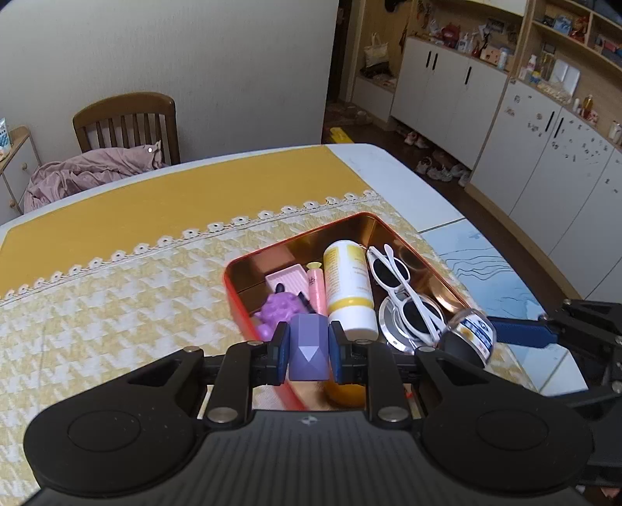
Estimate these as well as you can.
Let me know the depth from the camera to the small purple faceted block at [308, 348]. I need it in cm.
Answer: 13.5 centimeters
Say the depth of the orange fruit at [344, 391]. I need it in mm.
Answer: 204 millimeters
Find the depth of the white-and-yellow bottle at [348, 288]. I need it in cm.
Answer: 26.5 centimeters
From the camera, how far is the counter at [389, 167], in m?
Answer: 0.534 meters
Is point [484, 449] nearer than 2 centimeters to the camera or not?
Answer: nope
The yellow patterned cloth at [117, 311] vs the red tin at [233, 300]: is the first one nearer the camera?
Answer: nope
